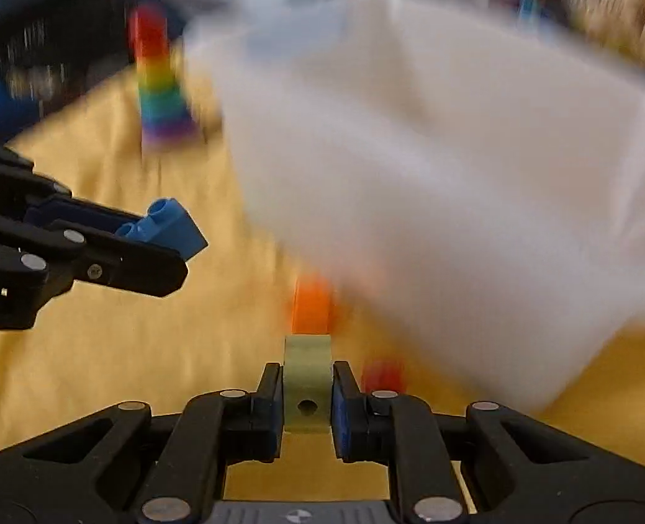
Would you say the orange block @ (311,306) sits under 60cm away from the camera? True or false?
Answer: true
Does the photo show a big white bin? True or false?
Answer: true
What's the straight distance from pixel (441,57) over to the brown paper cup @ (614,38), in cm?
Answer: I can't find the brown paper cup in this picture.
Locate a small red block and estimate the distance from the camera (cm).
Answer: (383,375), 21.9cm
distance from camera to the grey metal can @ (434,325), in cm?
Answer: The camera can't see the grey metal can from here.
